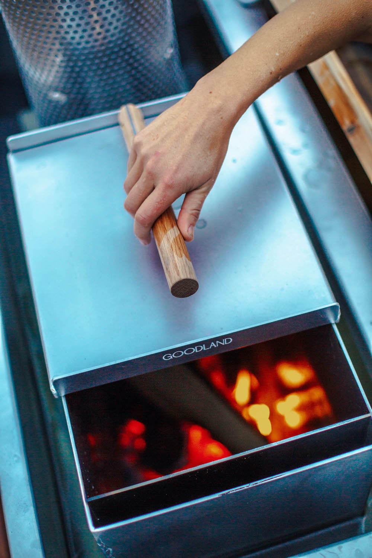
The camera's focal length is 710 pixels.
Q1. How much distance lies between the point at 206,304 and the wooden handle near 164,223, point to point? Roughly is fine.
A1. 9 cm

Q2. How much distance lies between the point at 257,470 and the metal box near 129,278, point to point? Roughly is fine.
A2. 21 cm

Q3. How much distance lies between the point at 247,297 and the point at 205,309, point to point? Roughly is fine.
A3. 4 cm

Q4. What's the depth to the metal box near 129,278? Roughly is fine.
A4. 68 cm

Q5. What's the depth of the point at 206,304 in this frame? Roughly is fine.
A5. 66 cm

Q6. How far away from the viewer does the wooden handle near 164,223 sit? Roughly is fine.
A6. 63 cm

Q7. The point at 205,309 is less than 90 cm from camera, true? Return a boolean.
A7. True

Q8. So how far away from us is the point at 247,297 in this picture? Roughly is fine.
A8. 67 cm

